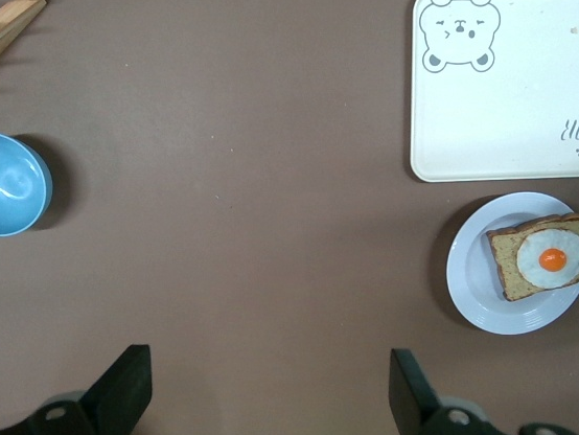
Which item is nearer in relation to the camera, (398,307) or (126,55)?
(126,55)

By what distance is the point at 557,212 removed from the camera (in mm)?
577

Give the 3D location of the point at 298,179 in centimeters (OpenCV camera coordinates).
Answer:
(1.3, -5.5, 59.0)

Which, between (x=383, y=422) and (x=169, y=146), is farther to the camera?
(x=383, y=422)

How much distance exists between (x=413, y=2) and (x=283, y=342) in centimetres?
53.0

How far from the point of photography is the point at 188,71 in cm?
55.8

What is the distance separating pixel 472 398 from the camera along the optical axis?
66.4 centimetres

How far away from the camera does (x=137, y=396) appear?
0.14 meters

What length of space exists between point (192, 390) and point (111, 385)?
57.3 centimetres

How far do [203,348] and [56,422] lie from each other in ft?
1.81

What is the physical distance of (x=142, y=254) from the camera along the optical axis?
1.971 ft

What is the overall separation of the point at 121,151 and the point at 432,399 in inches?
21.86

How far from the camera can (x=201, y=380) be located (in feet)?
2.10

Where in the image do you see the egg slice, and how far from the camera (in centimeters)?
(547, 258), 56.7 centimeters

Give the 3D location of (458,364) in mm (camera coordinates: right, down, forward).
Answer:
(276, 240, 652)

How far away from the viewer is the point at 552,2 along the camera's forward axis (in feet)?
1.82

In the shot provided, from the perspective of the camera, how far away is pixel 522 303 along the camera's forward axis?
0.62 meters

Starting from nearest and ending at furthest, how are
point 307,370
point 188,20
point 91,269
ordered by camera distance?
1. point 188,20
2. point 91,269
3. point 307,370
